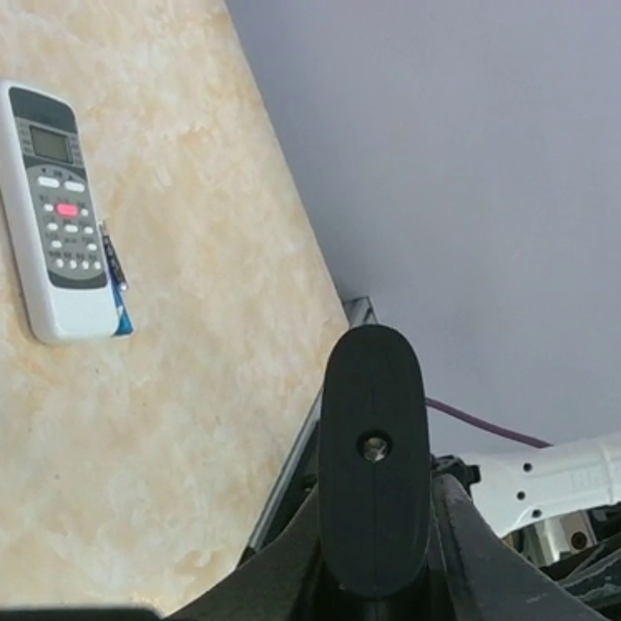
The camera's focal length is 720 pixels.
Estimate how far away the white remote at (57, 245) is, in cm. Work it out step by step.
Physical size ~ 13.2 cm
Edges: (23, 85), (78, 340)
Apparent size = sqrt((78 - 23)**2 + (340 - 85)**2) = 261 px
Depth = focal length * physical size / apparent size = 720 * 13.2 / 261 = 36.4 cm
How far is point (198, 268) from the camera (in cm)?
52.2
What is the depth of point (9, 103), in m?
0.353
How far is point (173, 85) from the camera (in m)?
0.525
